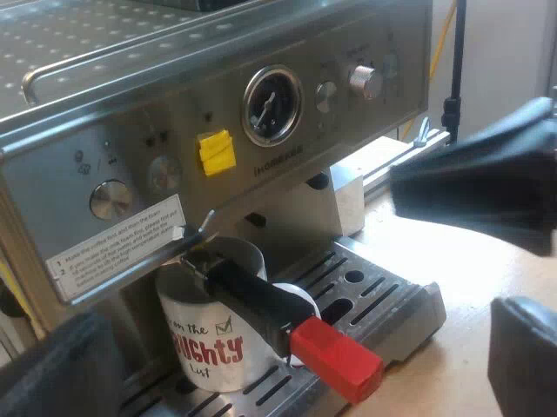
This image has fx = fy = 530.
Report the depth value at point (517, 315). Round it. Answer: Approximately 0.10m.
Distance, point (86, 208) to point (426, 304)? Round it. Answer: Approximately 0.34m.
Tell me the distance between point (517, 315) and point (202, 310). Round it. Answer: Approximately 0.28m.
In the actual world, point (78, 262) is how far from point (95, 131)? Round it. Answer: Approximately 0.06m.
